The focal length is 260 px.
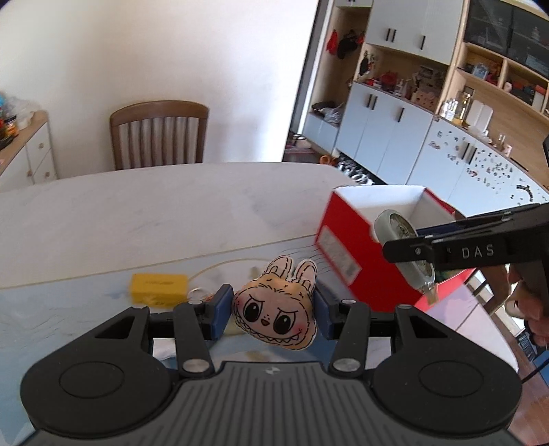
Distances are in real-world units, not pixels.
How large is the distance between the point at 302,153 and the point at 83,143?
2.36 metres

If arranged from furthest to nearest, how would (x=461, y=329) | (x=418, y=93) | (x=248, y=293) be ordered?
(x=418, y=93) → (x=461, y=329) → (x=248, y=293)

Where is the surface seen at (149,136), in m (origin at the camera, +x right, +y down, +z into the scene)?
(-0.558, -0.417, 1.020)

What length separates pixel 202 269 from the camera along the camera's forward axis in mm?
349

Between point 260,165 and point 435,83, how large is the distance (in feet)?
7.35

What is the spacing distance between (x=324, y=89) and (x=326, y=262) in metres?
3.08

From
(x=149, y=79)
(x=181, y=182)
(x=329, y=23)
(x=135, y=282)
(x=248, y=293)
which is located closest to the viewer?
(x=248, y=293)

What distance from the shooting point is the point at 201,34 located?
0.87 meters

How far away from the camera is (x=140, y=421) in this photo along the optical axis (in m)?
0.04

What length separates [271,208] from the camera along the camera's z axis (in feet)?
1.64

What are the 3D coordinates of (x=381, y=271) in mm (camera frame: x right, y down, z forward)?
(141, 56, 312)

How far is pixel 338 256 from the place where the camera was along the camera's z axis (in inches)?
15.33

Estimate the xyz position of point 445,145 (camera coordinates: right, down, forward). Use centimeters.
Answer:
(135.1, -64.8, 160.8)

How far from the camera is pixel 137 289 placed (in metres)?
0.26

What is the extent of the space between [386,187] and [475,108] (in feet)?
6.65

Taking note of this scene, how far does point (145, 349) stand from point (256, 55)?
1.33 m

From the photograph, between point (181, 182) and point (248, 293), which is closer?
point (248, 293)

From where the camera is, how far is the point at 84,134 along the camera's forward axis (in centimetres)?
88.4

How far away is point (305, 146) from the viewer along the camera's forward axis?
9.771ft

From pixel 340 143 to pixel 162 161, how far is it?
2.06m

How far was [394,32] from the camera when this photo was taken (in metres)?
1.64

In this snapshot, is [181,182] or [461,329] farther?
[181,182]

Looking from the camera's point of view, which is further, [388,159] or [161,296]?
[388,159]
